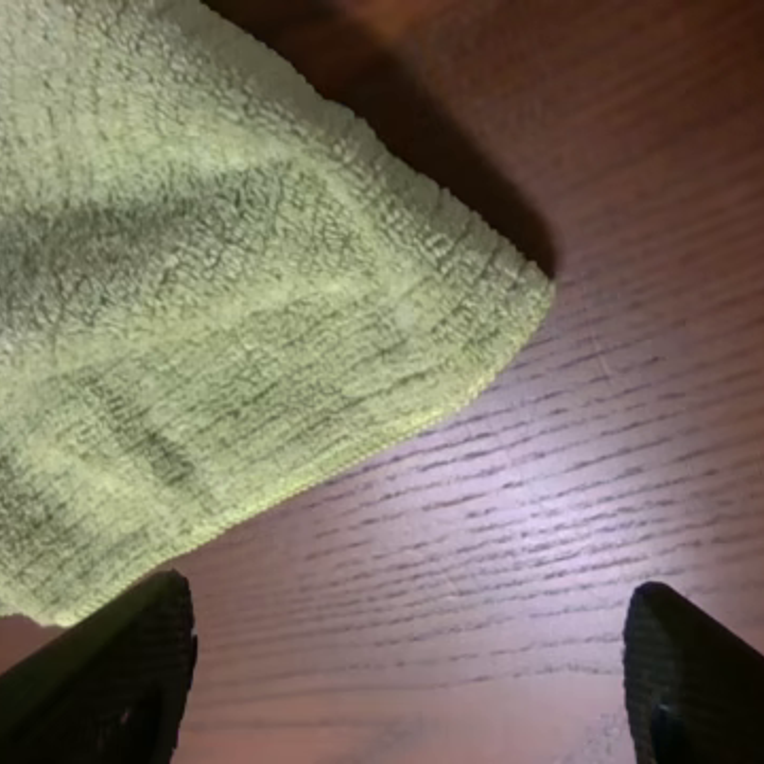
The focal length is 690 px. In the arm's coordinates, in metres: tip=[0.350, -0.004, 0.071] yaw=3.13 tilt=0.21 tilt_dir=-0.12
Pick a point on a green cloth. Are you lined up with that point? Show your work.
Green cloth: at (113, 296)
Where the gripper would land: (480, 385)
Gap right in the picture ≈ -0.080 m
Gap up in the picture ≈ 0.025 m
Picture right, in the arm's axes = (cos(yaw), sin(yaw)) = (cos(3.13), sin(3.13)) = (-1.000, 0.012)
Picture up, in the arm's axes = (-sin(yaw), cos(yaw)) = (-0.012, -1.000)
Move = gap right × picture right + gap up × picture up = -0.080 × (-1.000, 0.012) + 0.025 × (-0.012, -1.000) = (0.080, -0.026) m
Goal = tip + move = (0.350, -0.004) + (0.080, -0.026) = (0.430, -0.030) m
Distance to move = √(0.080² + (-0.026)²) = 0.084 m
Lined up (within 0.02 m)? 0.084 ≥ 0.02, so no
